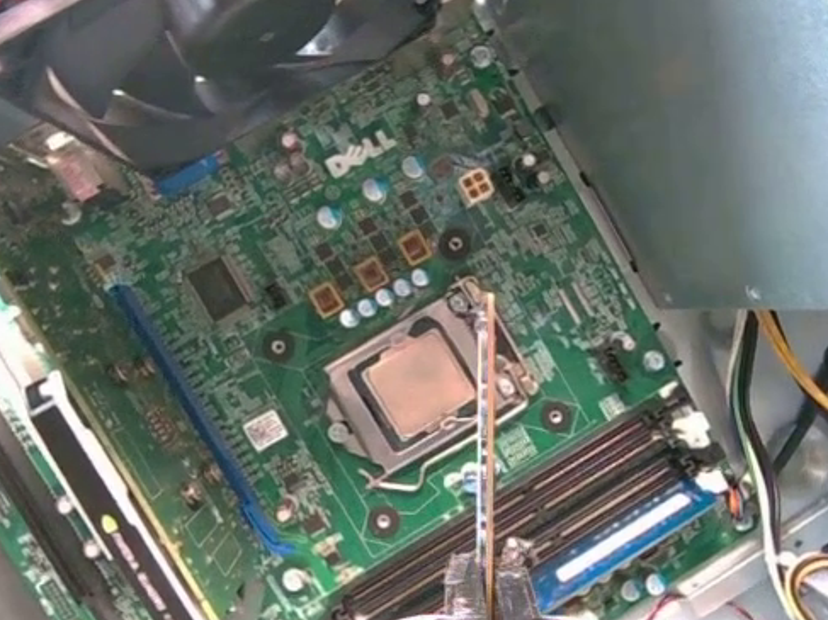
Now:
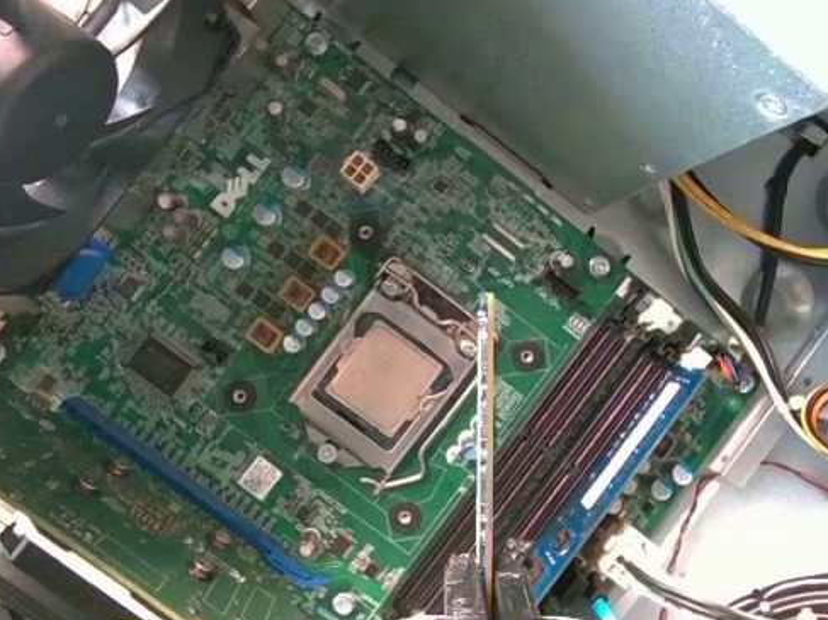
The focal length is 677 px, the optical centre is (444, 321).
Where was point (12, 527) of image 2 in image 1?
[38, 385]
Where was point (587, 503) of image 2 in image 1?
[562, 576]
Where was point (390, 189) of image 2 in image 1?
[493, 214]
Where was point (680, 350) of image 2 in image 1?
[700, 468]
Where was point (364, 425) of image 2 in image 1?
[383, 420]
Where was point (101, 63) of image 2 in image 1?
[325, 1]
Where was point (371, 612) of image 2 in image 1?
[315, 598]
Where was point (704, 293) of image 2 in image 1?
[739, 423]
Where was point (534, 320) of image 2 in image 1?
[575, 385]
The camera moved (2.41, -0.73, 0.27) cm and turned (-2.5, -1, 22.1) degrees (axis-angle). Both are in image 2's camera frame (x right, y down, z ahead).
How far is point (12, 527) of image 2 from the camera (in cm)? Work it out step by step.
Match in image 1: (38, 385)
Lens distortion: small
Without the rotation = (38, 385) rotated by (2.5, 1, -22.1) degrees = (104, 499)
Parallax in x = 104 − 12 = 92 px
Pixels from centre = 104 − 444 = -340 px
Depth = (focal length × move right − pixels from centre × move ahead) ÷ parallax = (677 × 2.41 − (-340) × 0.27) ÷ 92 = (1631.57 − (-91.8)) ÷ 92 = 1723.37 ÷ 92 = 18.7 cm
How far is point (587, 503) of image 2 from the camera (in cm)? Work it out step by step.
Match in image 1: (562, 576)
Lens distortion: small
Without the rotation = (562, 576) rotated by (2.5, 1, -22.1) degrees = (653, 480)
Parallax in x = 653 − 587 = 66 px
Pixels from centre = 653 − 444 = 209 px
Depth = (focal length × move right − pixels from centre × move ahead) ÷ parallax = (677 × 2.41 − 209 × 0.27) ÷ 66 = (1631.57 − 56.43) ÷ 66 = 1575.14 ÷ 66 = 23.9 cm
